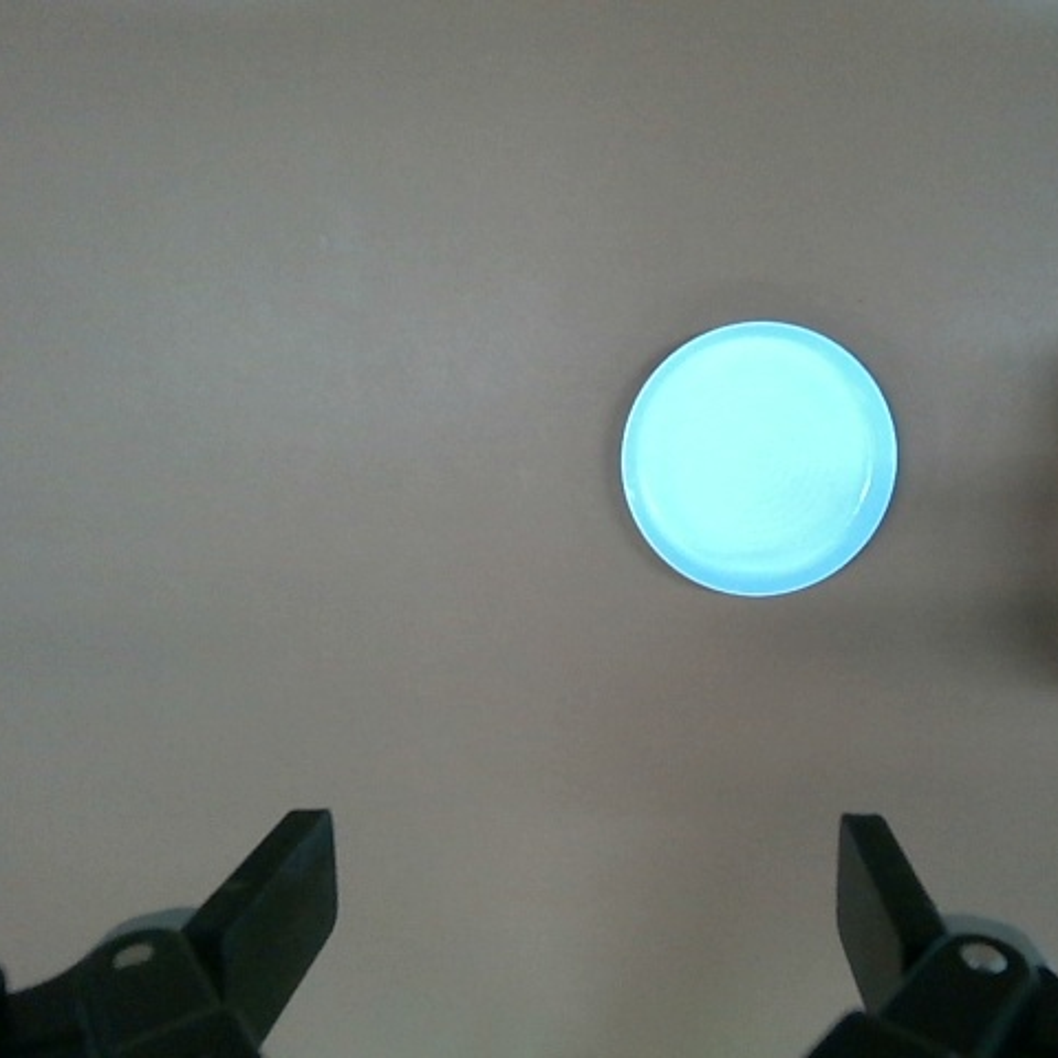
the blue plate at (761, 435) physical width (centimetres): 18.6
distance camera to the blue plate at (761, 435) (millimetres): 590
